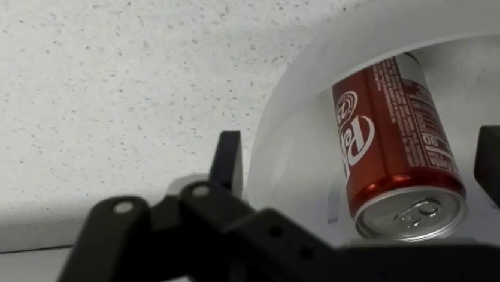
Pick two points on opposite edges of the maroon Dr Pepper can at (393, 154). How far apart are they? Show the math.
Actual size ~ 5.4 cm
Endpoints: (345, 172), (445, 136)
Size in the image = sqrt((445 - 345)**2 + (172 - 136)**2) = 106 px
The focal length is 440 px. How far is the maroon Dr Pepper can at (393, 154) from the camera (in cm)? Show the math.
Distance = focal length * actual size / size in the image = 440 * 5.4 / 106 = 22.4 cm
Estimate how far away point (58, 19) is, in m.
0.25
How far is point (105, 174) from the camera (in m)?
0.36
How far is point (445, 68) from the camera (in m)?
0.28
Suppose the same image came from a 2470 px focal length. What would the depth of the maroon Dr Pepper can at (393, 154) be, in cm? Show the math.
Distance = focal length * actual size / size in the image = 2470 * 5.4 / 106 = 125.8 cm
